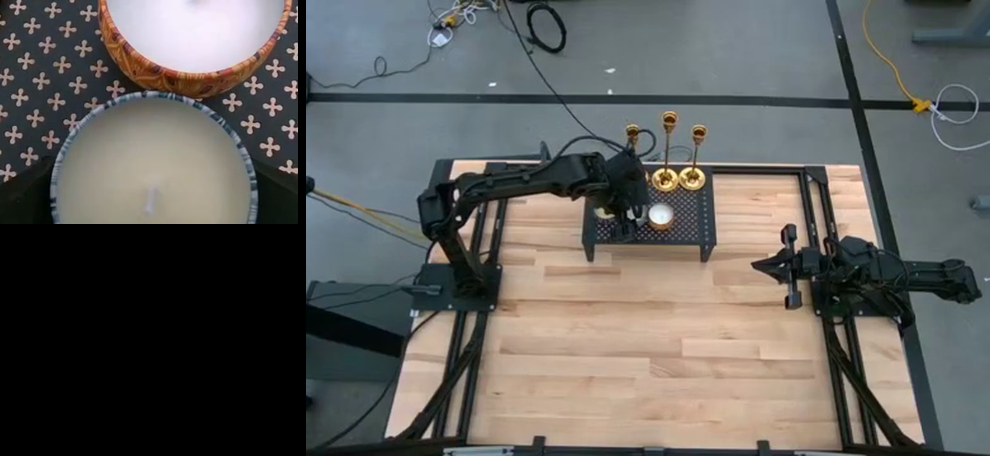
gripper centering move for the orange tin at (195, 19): right 1.2 centimeters, then up 5.3 centimeters
